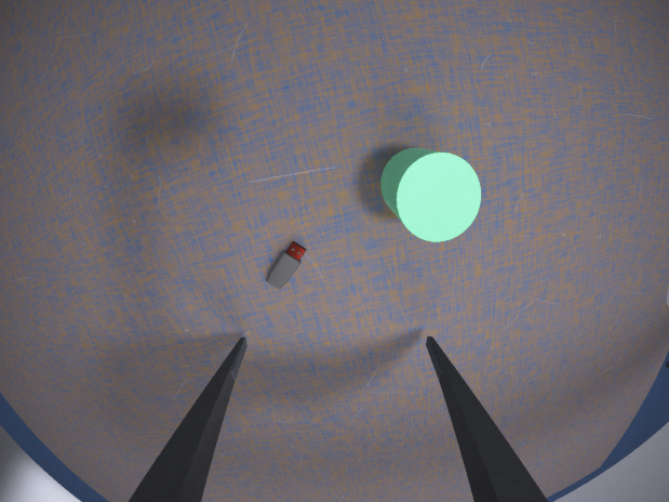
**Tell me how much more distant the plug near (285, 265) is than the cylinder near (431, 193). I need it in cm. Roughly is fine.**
approx. 4 centimetres

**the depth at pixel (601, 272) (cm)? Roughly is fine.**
approx. 17 centimetres

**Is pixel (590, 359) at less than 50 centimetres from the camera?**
yes

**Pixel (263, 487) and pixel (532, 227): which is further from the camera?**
pixel (263, 487)

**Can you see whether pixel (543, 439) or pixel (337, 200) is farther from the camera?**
pixel (543, 439)

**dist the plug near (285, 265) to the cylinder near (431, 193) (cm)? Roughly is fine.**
approx. 8 centimetres

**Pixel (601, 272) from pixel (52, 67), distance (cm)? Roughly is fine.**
approx. 41 centimetres

